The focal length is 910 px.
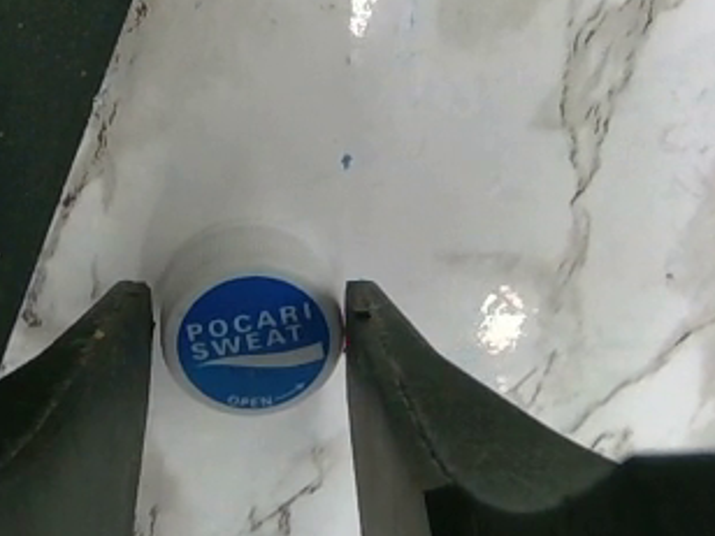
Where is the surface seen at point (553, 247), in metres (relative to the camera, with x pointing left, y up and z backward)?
(-0.034, 0.004, -0.164)

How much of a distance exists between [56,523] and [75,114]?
76 millimetres

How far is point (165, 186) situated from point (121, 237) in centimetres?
1.2

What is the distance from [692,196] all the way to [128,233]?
98 millimetres

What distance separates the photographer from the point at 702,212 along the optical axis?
6.50 inches

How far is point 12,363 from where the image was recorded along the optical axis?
0.158 meters

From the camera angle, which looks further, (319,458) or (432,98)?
(319,458)

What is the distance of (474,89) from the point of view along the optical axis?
149 millimetres

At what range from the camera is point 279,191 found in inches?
5.97

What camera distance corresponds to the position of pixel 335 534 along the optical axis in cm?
18.5

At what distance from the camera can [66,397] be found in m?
0.095

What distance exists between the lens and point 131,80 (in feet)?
0.458

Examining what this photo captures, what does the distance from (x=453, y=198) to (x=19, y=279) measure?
76 millimetres

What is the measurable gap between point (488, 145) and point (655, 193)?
0.032m

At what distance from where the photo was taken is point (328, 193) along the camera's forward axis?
153 millimetres

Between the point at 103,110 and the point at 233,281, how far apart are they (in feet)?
0.115

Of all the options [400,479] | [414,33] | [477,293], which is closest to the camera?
[400,479]

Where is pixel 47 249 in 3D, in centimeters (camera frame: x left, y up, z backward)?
(5.2, 0.3, -15.0)

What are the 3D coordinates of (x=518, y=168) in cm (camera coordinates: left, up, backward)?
(-2.7, 1.7, -15.6)

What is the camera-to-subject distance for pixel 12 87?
0.142m

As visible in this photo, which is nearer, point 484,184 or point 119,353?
point 119,353

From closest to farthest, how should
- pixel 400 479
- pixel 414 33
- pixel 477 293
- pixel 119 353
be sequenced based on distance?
pixel 400 479 → pixel 119 353 → pixel 414 33 → pixel 477 293

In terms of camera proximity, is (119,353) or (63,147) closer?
(119,353)
